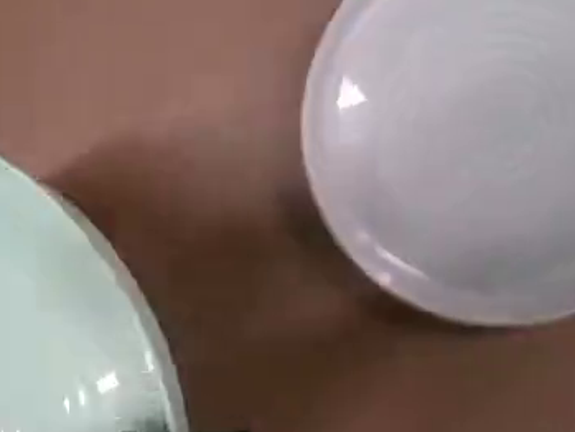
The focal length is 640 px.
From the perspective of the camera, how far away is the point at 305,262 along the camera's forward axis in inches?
12.72

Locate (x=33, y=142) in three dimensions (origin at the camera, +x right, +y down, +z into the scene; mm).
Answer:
(-131, -38, 323)

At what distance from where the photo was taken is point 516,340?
1.057ft

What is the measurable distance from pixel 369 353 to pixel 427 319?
0.033 m

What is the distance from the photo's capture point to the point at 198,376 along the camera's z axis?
328 mm

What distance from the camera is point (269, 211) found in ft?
1.056

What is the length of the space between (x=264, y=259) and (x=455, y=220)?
9.5cm

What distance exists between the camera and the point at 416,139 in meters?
0.316

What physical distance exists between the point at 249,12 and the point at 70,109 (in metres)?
0.102

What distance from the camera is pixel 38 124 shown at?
1.057 ft

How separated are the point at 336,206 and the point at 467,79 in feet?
0.277

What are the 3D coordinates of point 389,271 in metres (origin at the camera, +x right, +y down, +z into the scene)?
(0.049, 0.027, 0.312)

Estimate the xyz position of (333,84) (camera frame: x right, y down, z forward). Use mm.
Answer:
(21, -62, 312)

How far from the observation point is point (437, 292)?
312 mm

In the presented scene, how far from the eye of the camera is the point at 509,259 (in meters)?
0.318

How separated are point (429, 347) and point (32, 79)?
243mm

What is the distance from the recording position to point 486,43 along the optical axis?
0.312m
